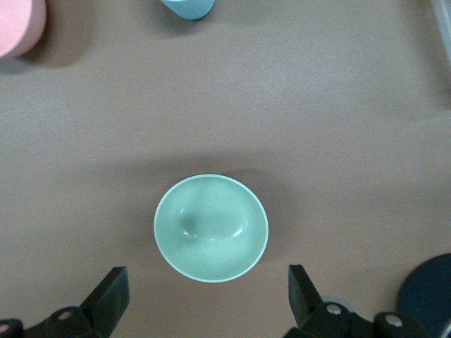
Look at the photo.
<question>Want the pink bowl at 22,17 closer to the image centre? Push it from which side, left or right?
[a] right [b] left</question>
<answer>[b]</answer>
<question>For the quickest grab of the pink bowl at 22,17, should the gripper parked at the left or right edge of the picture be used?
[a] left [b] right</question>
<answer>[a]</answer>
